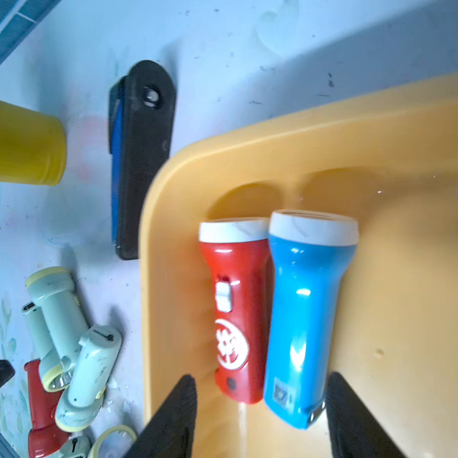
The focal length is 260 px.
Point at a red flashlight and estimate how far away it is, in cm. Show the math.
Pixel: (233, 239)
Edges: (233, 218), (239, 401)
Size in pixels = √((239 − 233)² + (401 − 218)²) = 183 px
True size ≈ 11.5 cm
Depth = focal length × true size ÷ size in pixels = 260 × 11.5 ÷ 183 = 16.3 cm
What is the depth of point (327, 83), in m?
0.163
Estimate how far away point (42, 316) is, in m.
0.355
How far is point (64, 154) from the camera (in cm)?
34.9
